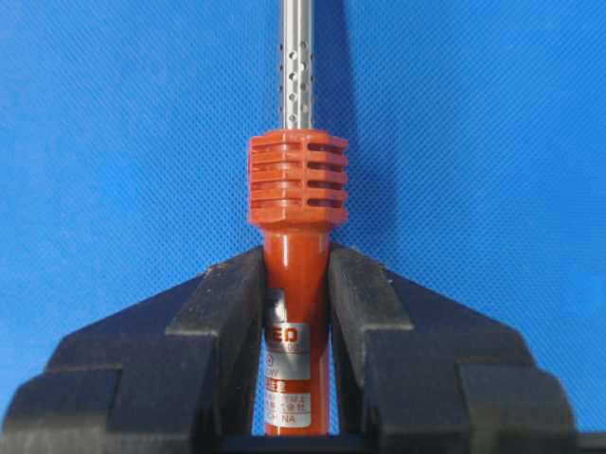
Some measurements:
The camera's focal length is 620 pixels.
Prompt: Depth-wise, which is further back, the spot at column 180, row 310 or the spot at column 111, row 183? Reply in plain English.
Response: the spot at column 111, row 183

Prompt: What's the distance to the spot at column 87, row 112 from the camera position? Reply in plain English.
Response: About 17.2 cm.

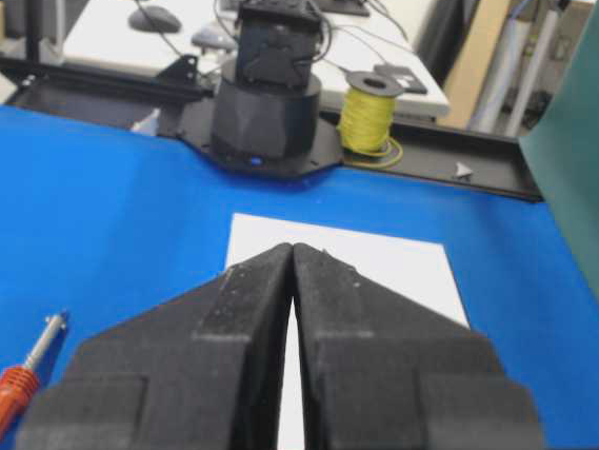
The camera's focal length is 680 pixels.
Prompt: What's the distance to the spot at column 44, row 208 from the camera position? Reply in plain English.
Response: About 60.4 cm.

